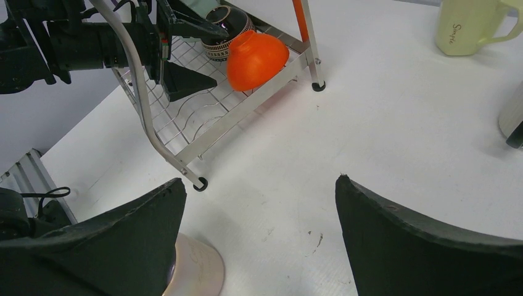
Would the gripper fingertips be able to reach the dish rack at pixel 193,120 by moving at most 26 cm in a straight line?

No.

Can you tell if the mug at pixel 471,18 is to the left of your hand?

No.

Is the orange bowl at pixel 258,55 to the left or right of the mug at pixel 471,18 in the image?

Left.

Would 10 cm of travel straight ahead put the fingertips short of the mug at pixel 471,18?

Yes.

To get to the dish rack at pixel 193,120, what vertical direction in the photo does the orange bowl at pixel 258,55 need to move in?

Down.

